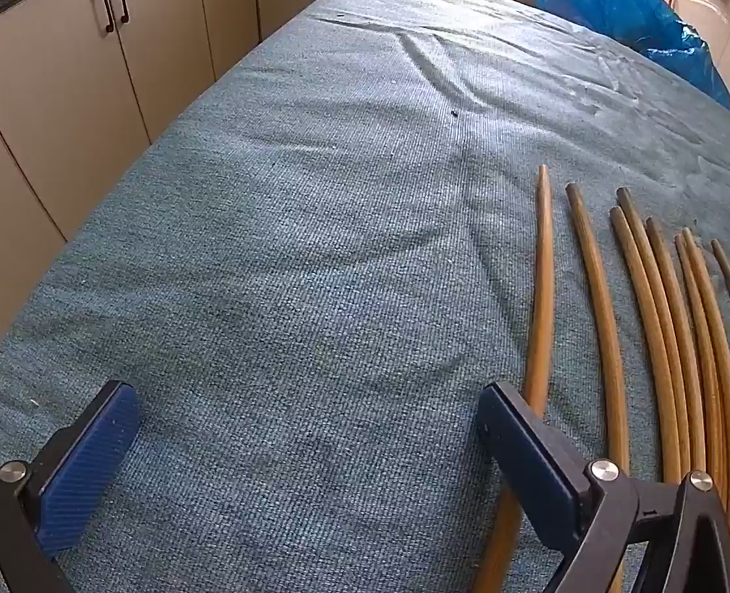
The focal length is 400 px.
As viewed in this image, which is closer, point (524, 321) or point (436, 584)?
point (436, 584)

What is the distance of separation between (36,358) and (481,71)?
29.6cm

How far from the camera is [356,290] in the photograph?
5.27 inches

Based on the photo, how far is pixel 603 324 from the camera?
13.4 cm

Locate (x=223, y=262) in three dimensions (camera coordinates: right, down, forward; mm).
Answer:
(-49, -12, 132)

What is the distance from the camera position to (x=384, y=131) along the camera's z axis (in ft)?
0.60

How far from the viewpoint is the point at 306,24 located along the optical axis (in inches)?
9.88

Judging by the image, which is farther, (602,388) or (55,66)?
(55,66)

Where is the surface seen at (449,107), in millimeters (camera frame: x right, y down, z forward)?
(50, -103, 203)

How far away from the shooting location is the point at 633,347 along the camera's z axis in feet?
0.45

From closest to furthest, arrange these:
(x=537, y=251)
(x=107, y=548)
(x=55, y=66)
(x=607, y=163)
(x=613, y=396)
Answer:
(x=107, y=548) → (x=613, y=396) → (x=537, y=251) → (x=607, y=163) → (x=55, y=66)

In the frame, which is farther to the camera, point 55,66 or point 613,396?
point 55,66

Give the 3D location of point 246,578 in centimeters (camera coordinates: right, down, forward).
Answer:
(-2.8, 7.5, 8.3)

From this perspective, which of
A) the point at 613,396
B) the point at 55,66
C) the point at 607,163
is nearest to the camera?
the point at 613,396

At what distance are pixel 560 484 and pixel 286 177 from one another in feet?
0.47

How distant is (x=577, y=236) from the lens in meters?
0.16

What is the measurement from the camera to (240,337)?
0.390 feet

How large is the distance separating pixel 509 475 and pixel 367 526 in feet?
0.13

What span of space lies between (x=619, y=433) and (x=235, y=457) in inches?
4.84

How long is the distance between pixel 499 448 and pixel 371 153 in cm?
13.3

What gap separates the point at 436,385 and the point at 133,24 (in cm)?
105.7

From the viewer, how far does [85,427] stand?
0.245 feet

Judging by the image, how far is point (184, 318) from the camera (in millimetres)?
119
